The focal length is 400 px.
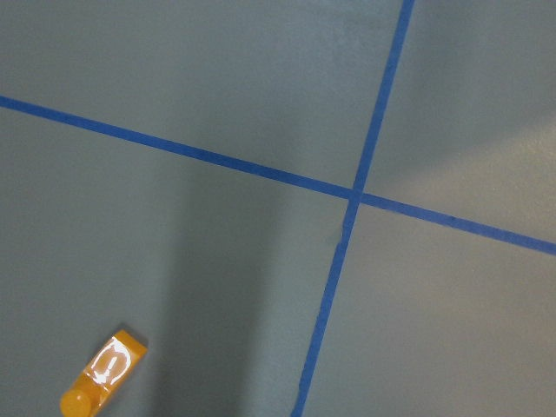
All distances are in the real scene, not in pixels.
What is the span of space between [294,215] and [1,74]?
313mm

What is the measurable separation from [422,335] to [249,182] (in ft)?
0.69

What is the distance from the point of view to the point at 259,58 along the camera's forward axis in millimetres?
372

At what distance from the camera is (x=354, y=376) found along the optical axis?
1.198 feet

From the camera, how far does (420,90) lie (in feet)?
1.19

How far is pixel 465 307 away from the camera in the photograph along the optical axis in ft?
1.18

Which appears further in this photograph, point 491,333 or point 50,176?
point 50,176

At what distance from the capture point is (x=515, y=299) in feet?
1.18

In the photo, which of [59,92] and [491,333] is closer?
[491,333]

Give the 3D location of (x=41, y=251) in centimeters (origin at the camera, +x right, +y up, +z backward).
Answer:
(-22.6, -4.2, -38.2)

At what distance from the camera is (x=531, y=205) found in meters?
0.36

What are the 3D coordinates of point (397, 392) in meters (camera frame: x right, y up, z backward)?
(0.107, -0.167, -0.363)

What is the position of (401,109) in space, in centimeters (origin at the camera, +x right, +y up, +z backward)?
(11.1, 8.8, -36.5)

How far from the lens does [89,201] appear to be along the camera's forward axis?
38.0 cm

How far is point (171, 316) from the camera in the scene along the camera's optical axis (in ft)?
1.23

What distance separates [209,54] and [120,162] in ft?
0.43

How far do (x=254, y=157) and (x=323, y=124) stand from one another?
0.07 meters

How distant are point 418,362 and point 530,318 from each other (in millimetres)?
107

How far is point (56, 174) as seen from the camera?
0.38 metres

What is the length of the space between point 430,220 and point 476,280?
0.221 feet
